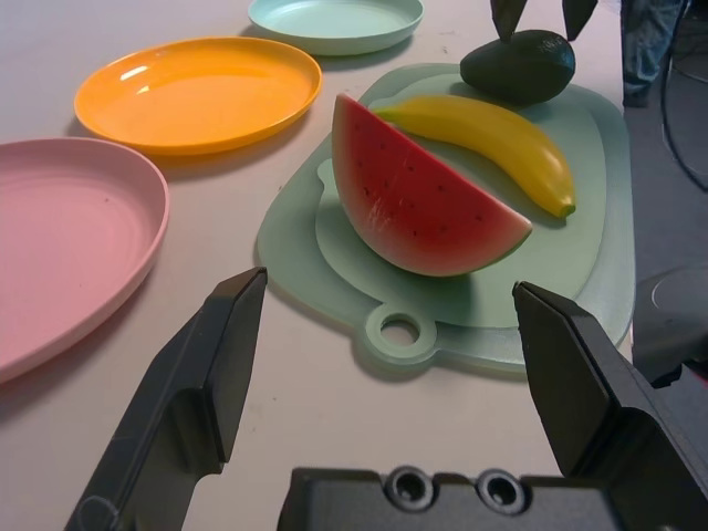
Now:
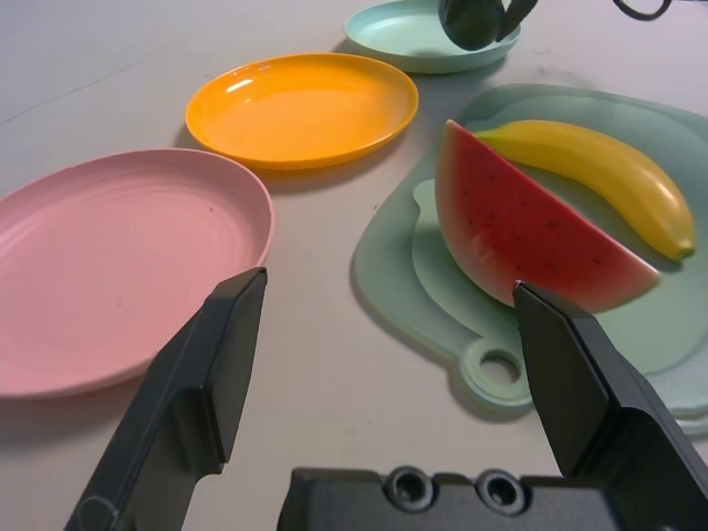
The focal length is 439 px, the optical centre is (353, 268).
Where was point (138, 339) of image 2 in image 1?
[23, 339]
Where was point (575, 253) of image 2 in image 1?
[459, 212]
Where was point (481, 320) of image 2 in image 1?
[383, 287]
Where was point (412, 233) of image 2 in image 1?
[315, 210]
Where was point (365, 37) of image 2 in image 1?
[271, 21]
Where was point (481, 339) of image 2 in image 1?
[383, 305]
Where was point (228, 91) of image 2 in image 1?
[122, 78]
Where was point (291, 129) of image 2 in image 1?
[193, 115]
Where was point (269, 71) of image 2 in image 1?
[168, 56]
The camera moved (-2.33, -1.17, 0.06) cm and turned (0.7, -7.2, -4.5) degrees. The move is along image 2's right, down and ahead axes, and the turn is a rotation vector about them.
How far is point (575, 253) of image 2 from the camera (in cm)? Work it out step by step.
In image 1: (459, 212)
Lens distortion: small
Corrected for the turn = (459, 212) rotated by (-0.7, 7.2, 4.5) degrees = (523, 226)
Disparity in x = 523 − 575 = -52 px
Pixels from centre = 523 − 353 = 170 px
Depth = (focal length × move right − pixels from centre × move ahead) / disparity = (439 × (-2.33) − 170 × 0.06) / (-52) = (-1022.87 − 10.2) / (-52) = -1033.07 / (-52) = 19.9 cm
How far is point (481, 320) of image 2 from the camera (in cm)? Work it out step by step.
In image 1: (383, 287)
Lens distortion: small
Corrected for the turn = (383, 287) rotated by (-0.7, 7.2, 4.5) degrees = (437, 297)
Disparity in x = 437 − 481 = -44 px
Pixels from centre = 437 − 353 = 84 px
Depth = (focal length × move right − pixels from centre × move ahead) / disparity = (439 × (-2.33) − 84 × 0.06) / (-44) = (-1022.87 − 5.04) / (-44) = -1027.91 / (-44) = 23.4 cm
